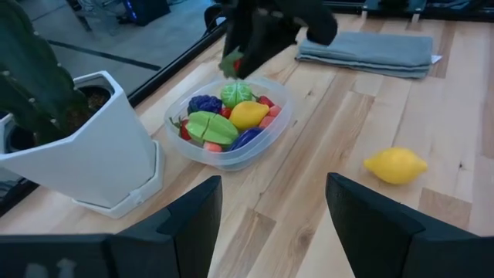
Is there more horizontal room between the tall green cactus and the left edge of the photo than between it and the right edge?
no
If the image were flipped top to bottom before planning, on which side, left or right, would the white pot at pixel 100,165 appear?
left
After spinning the image a full circle, would the tall green cactus lie left or right of centre?
left
